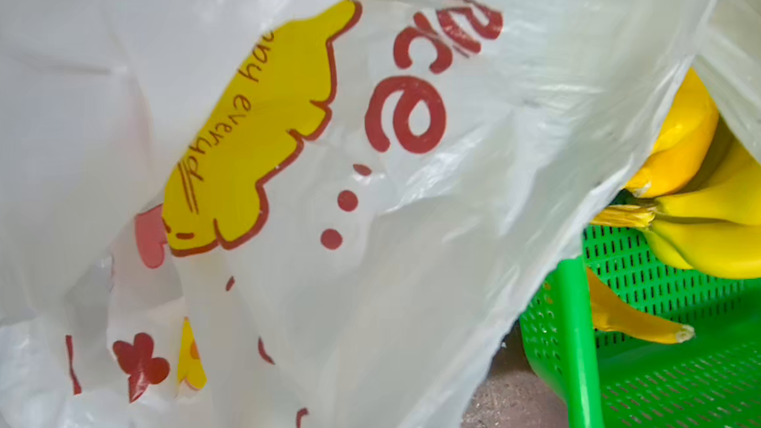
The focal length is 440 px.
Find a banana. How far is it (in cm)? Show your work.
Pixel: (728, 250)
Edge pixels: (735, 224), (738, 278)
Span in the image = √((738 − 735)² + (278 − 224)²) = 54 px
Real span ≈ 2.8 cm
Distance from the camera = focal length × real span / span in the image = 440 × 2.8 / 54 = 22.8 cm
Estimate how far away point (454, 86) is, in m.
0.114
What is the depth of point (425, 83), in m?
0.113
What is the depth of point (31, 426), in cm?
19.4
